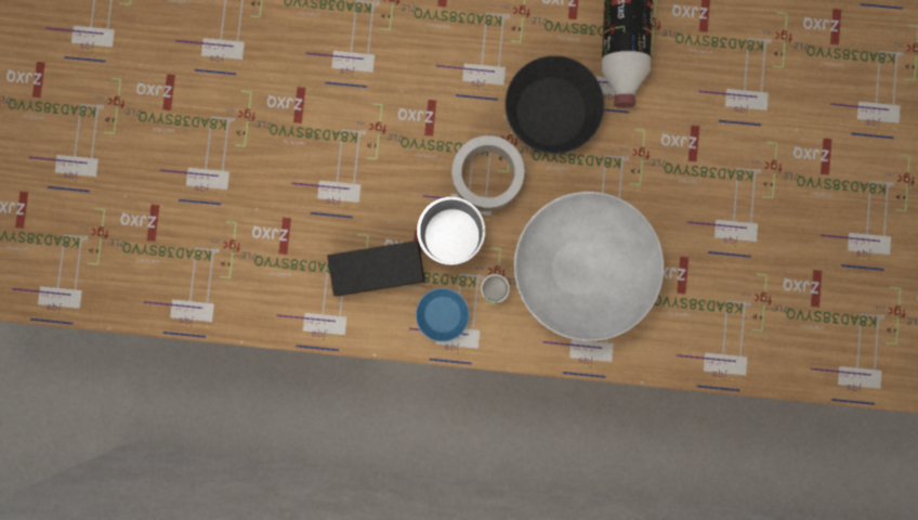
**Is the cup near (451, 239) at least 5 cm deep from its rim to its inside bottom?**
Yes

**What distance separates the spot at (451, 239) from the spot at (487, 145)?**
15 cm

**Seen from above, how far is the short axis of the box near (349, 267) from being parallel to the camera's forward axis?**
9°

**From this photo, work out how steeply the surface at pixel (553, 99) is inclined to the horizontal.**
0°

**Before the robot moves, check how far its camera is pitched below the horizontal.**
87°

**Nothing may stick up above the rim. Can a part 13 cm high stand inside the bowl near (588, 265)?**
No

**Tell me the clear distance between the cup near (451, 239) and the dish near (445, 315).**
4 cm

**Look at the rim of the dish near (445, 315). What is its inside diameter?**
7 cm

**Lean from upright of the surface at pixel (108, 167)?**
90°

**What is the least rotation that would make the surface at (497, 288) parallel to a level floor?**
1°

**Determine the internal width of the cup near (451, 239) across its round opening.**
9 cm

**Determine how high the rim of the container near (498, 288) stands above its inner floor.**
3 cm

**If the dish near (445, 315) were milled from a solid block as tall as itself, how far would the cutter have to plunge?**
2 cm

